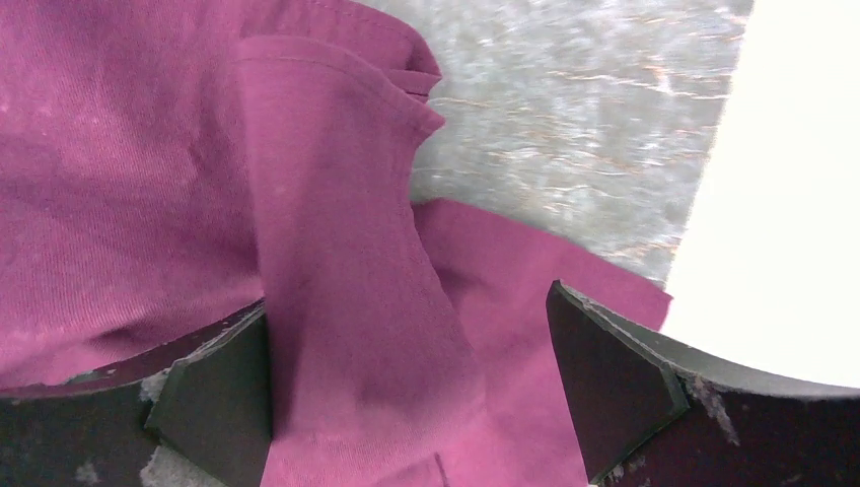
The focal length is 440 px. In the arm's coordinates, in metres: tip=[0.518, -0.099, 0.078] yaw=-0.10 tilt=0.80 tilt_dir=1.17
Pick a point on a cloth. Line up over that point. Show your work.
Cloth: pixel (216, 122)
Going straight down, the gripper lands at: (419, 291)
Error right in the picture ≈ -0.071 m
Error up in the picture ≈ 0.063 m
Picture right, in the arm's axes = (cos(yaw), sin(yaw)) = (cos(-0.10), sin(-0.10)) = (0.995, -0.100)
Picture up, in the arm's axes = (-sin(yaw), cos(yaw)) = (0.100, 0.995)
Move = error right * picture right + error up * picture up = -0.071 * (0.995, -0.100) + 0.063 * (0.100, 0.995) = (-0.064, 0.070) m
Target = tip + move = (0.518, -0.099) + (-0.064, 0.070) = (0.454, -0.029) m
Length of the move = sqrt((-0.064)^2 + 0.070^2) = 0.095 m
Lined up to begin with (within 0.02 m)? 0.095 >= 0.02, so no
